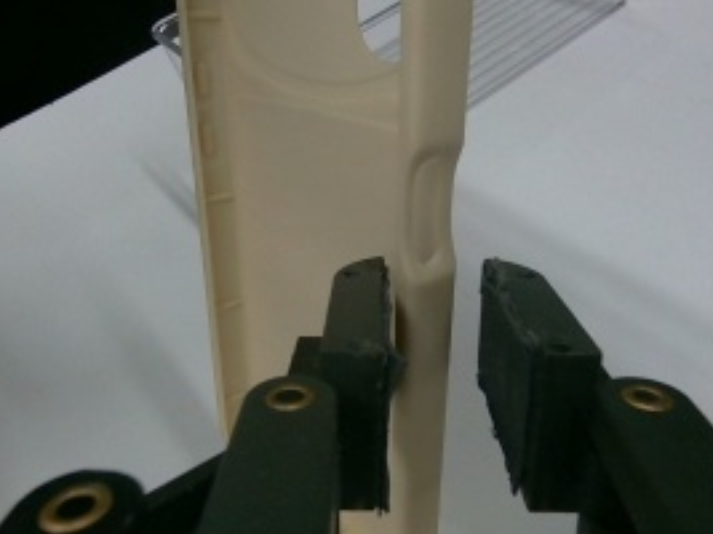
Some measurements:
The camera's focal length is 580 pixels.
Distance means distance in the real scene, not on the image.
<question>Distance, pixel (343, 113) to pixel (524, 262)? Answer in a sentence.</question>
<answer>The distance of pixel (343, 113) from pixel (524, 262) is about 0.156 meters.</answer>
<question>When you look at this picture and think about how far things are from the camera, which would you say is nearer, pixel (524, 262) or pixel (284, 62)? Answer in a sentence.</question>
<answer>Of pixel (524, 262) and pixel (284, 62), the shallower in depth is pixel (284, 62).</answer>
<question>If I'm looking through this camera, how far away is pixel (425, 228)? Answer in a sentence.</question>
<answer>In camera coordinates, pixel (425, 228) has a depth of 0.078 meters.</answer>
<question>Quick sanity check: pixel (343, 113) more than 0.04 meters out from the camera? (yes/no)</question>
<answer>yes</answer>
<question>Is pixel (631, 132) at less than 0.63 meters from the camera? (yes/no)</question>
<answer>yes</answer>
